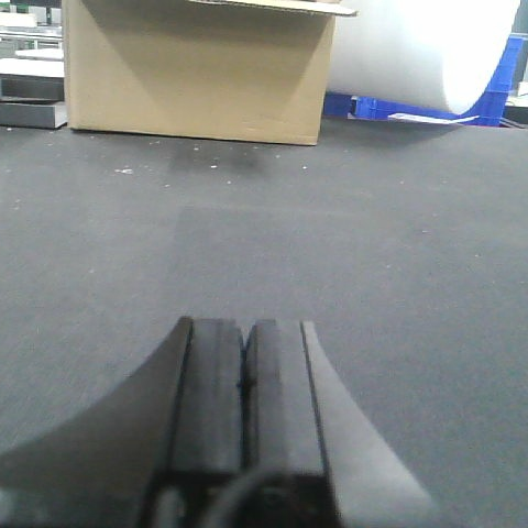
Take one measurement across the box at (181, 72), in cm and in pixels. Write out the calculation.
Actual span ≈ 42.7 cm
Edge pixels: (66, 72), (328, 72)
Span in pixels = 328 - 66 = 262 px
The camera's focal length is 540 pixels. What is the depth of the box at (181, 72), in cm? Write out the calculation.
Depth = focal length · actual span / span in pixels = 540 · 42.7 / 262 = 88.0 cm
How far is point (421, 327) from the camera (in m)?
0.409
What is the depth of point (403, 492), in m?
0.065
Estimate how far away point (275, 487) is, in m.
0.071
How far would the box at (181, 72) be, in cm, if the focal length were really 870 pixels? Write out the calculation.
Depth = focal length · actual span / span in pixels = 870 · 42.7 / 262 = 141.8 cm
